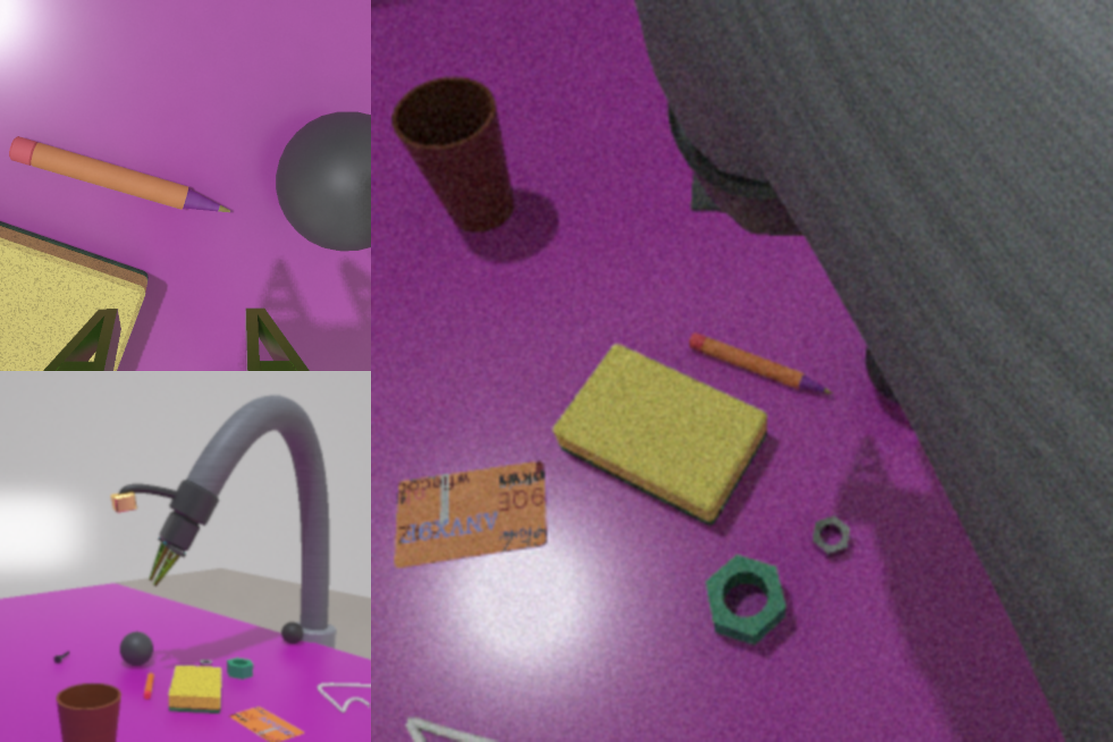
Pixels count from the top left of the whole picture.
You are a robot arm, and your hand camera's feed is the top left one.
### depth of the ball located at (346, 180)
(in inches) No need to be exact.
Around 8 inches

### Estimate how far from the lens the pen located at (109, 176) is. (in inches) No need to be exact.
Around 10 inches

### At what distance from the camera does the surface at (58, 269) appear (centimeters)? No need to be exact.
Around 24 centimeters

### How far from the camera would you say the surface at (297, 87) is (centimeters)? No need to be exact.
Around 26 centimeters

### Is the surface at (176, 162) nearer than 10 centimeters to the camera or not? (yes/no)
No

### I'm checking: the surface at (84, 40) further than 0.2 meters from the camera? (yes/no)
Yes

